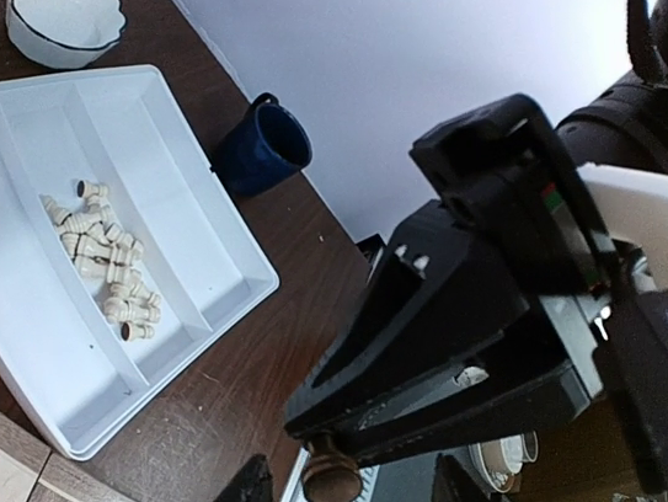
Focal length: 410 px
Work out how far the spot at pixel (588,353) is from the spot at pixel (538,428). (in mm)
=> 26 millimetres.
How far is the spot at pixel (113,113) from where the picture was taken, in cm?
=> 36.5 centimetres.
